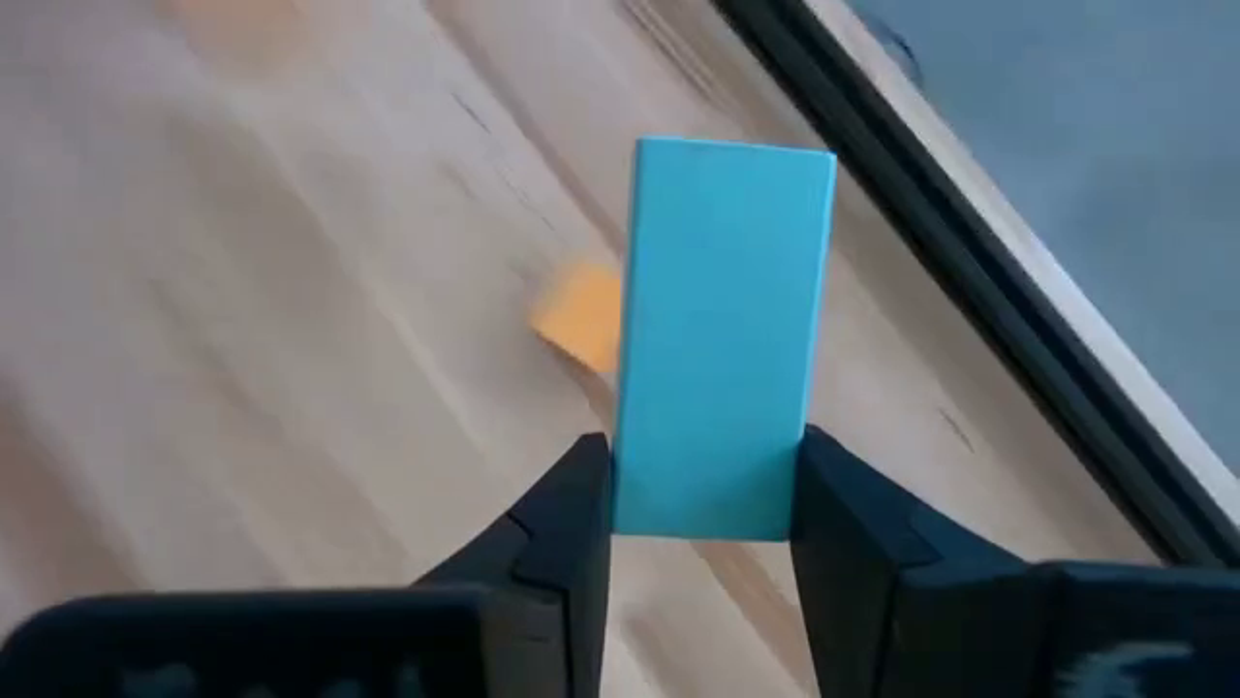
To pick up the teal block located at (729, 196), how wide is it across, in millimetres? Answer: 26
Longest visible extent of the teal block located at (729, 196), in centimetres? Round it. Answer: 6
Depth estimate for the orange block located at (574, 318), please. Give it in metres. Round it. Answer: 0.22
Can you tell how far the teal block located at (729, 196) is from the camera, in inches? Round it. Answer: 3
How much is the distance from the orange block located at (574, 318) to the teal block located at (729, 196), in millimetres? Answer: 137
